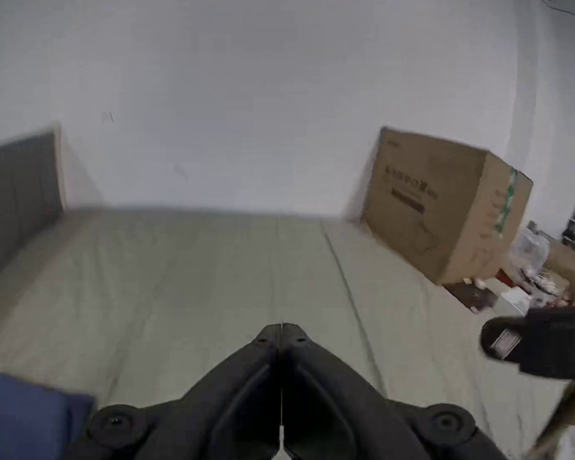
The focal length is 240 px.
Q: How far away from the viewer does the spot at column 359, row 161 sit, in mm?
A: The spot at column 359, row 161 has a depth from the camera of 1136 mm.
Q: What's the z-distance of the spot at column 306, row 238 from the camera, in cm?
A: From the lens, the spot at column 306, row 238 is about 93.6 cm away.
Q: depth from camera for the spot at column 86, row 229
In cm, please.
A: The camera is separated from the spot at column 86, row 229 by 70.1 cm.
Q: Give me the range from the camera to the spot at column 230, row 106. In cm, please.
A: The spot at column 230, row 106 lies at roughly 87.9 cm from the camera.
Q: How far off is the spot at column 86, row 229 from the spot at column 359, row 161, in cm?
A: The spot at column 359, row 161 and the spot at column 86, row 229 sit about 124.8 cm from each other.
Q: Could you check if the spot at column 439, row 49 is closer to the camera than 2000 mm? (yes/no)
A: yes
